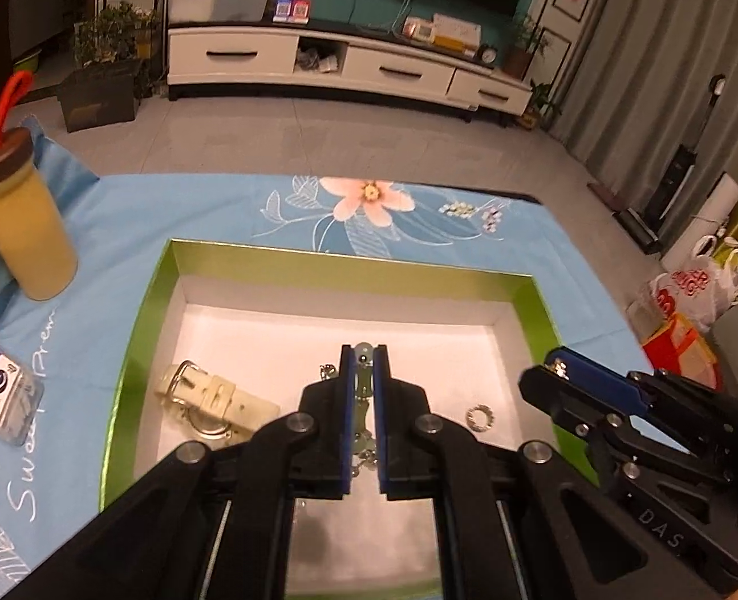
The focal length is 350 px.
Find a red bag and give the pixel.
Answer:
(687, 292)

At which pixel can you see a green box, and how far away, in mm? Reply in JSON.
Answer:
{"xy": [150, 303], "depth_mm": 176}

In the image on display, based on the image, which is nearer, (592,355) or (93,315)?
(93,315)

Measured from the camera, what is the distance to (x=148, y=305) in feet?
0.57

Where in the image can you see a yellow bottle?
(28,229)

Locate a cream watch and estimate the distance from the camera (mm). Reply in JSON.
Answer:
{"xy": [208, 400], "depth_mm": 162}

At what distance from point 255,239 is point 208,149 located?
3.510 ft

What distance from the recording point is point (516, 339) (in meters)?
0.28

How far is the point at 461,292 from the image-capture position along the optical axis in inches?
10.60

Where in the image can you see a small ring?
(479,417)

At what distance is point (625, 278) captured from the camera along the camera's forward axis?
128.7 cm

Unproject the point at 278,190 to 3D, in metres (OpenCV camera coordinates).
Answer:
(-0.099, -0.119, 0.360)

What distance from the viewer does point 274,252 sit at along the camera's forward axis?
21.7cm

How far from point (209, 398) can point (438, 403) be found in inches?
6.61

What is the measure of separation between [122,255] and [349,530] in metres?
0.29

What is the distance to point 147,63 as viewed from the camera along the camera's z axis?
1.14 meters

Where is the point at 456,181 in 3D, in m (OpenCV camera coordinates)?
(0.373, -0.494, 1.390)

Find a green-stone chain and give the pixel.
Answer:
(362,394)

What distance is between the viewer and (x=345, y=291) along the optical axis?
25.4 centimetres

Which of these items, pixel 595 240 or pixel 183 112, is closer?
pixel 183 112

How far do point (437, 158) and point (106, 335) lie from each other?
1518 mm

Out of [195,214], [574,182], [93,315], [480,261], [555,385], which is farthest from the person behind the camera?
[574,182]

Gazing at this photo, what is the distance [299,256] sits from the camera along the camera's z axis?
0.729ft
